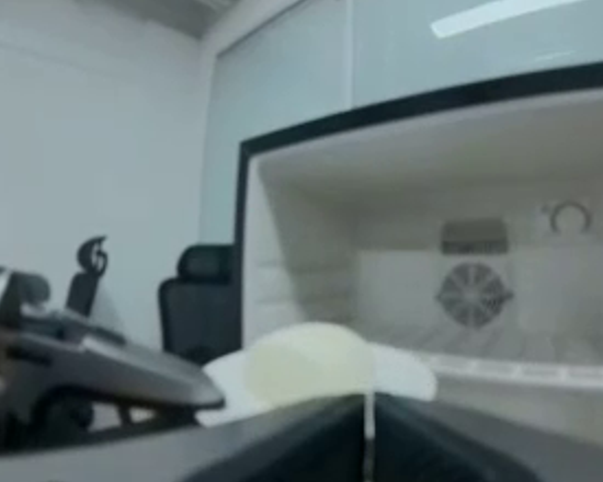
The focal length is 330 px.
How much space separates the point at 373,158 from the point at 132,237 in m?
1.807

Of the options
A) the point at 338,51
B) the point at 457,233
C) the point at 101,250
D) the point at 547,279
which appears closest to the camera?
the point at 547,279

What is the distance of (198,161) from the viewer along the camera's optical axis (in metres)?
2.012

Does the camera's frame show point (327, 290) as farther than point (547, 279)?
Yes

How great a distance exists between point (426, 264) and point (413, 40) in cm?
91.5

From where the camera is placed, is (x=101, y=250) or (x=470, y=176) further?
(x=101, y=250)

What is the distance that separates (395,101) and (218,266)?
1218 millimetres

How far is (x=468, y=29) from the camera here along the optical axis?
817mm

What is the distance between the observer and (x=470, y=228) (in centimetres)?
37.2

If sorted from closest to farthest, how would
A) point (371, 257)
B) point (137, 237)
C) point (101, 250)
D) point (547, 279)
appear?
point (547, 279) < point (371, 257) < point (101, 250) < point (137, 237)

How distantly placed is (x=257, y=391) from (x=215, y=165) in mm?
1752

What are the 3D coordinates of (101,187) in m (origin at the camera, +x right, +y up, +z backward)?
(-1.083, 0.282, -1.702)

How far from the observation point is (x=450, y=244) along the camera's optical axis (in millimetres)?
388

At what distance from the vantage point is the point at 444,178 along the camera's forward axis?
33.9 cm

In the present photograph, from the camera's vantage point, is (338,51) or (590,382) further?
(338,51)

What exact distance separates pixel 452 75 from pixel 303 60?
72.6 cm

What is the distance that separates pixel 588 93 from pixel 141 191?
2.023 m

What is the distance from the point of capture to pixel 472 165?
0.940 feet

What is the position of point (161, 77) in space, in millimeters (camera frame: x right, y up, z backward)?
(-904, 1004, -1930)

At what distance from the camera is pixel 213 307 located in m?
1.291

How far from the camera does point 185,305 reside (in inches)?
51.17

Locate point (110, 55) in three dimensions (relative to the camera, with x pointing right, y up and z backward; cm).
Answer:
(-115.5, 106.4, -172.5)

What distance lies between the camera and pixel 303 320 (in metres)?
0.382
